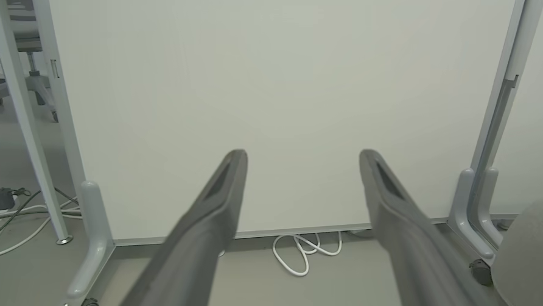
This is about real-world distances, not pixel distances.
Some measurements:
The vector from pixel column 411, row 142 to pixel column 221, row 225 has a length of 29.4 in.
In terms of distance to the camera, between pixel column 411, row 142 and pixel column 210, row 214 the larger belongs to pixel column 411, row 142.
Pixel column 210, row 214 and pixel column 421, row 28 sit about 27.6 in from each other.
